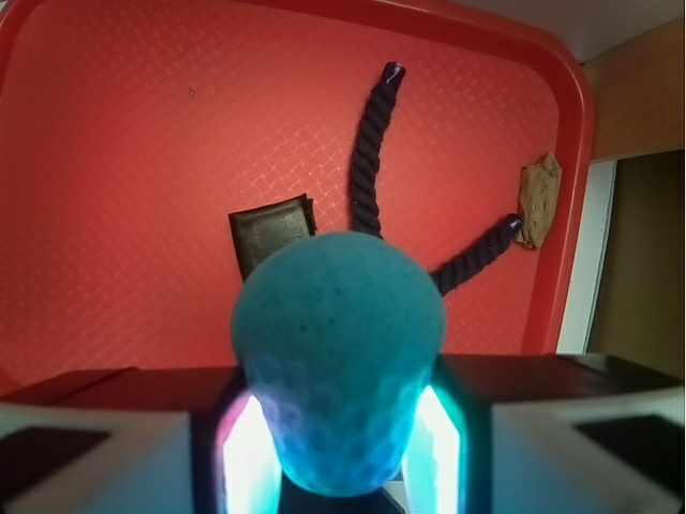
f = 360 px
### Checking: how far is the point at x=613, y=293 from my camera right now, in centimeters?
The camera is 25.4 cm from the point at x=613, y=293.

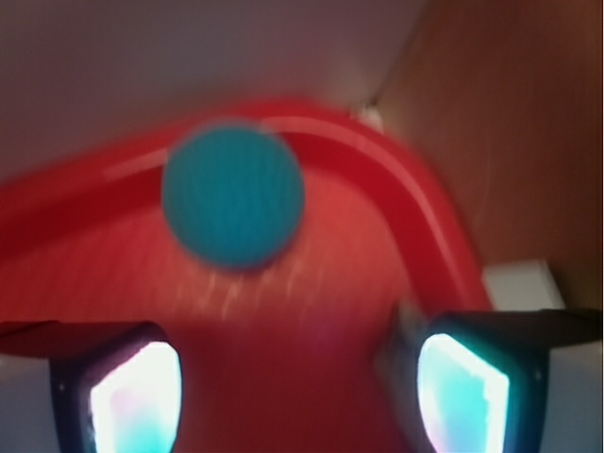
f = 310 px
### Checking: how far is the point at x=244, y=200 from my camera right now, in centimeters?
The camera is 8.3 cm from the point at x=244, y=200.

